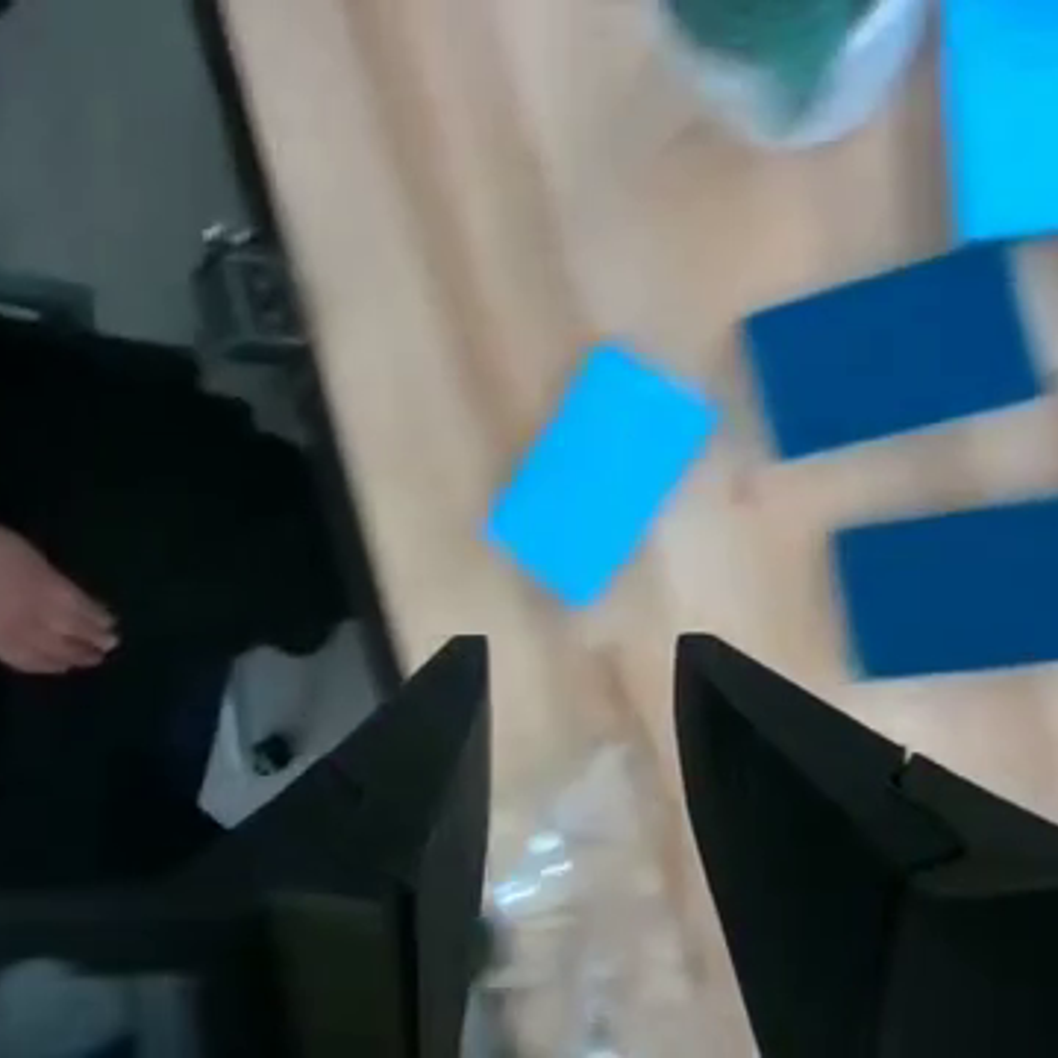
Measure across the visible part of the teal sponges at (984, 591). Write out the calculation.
Physical size ≈ 6.3 cm
Edges: (973, 510), (995, 667)
Size in pixels = sqrt((995 - 973)^2 + (667 - 510)^2) = 159 px
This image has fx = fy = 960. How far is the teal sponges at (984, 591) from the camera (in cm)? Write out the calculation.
Depth = focal length * physical size / size in pixels = 960 * 6.3 / 159 = 38.0 cm
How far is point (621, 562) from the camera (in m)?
0.434
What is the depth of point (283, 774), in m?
1.600
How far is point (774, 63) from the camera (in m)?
0.330
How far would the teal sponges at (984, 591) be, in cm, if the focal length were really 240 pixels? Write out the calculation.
Depth = focal length * physical size / size in pixels = 240 * 6.3 / 159 = 9.5 cm
